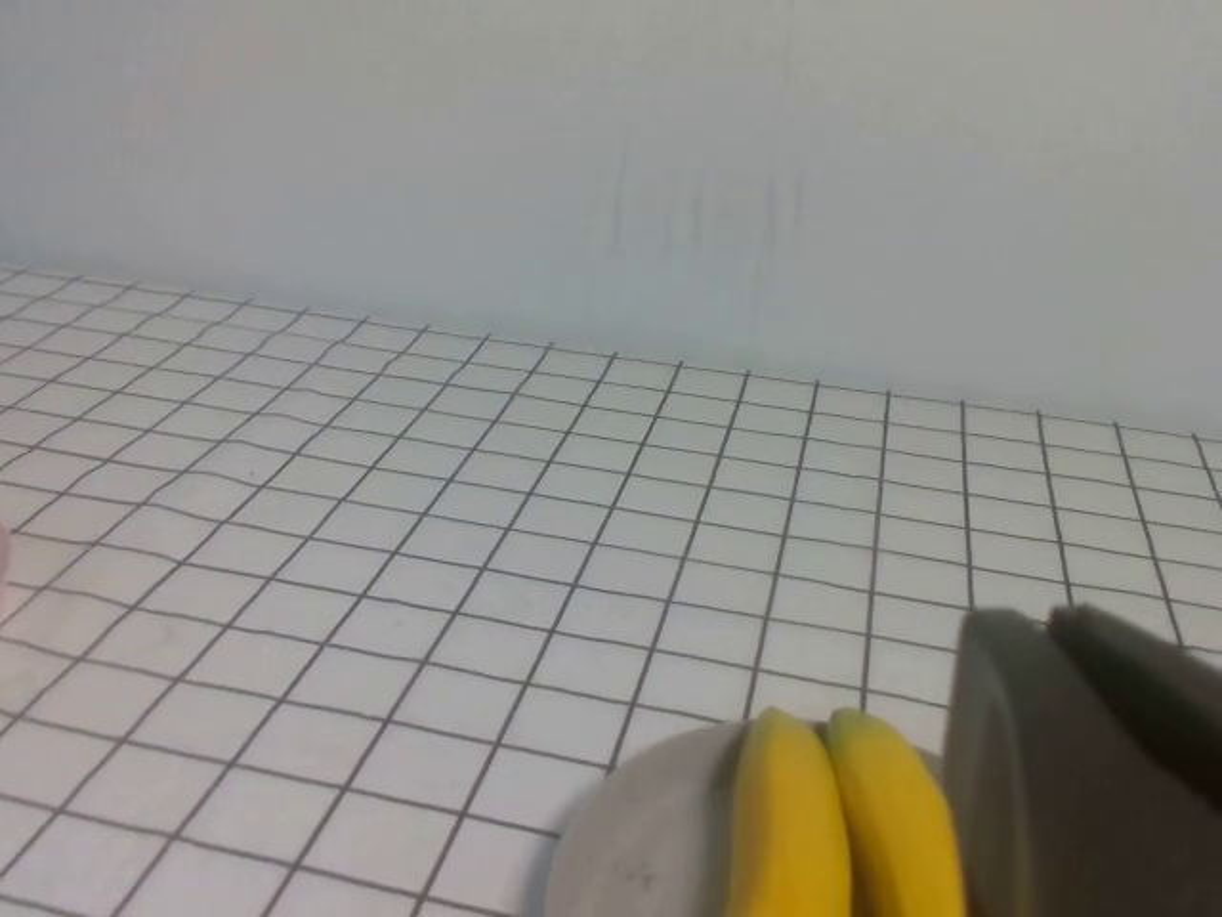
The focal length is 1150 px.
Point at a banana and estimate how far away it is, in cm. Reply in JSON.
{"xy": [791, 868], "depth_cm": 37.5}
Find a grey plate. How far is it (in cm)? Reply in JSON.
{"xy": [642, 851], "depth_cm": 42.7}
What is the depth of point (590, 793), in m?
0.458
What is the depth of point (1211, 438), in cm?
75.1
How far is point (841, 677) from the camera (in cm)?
53.0
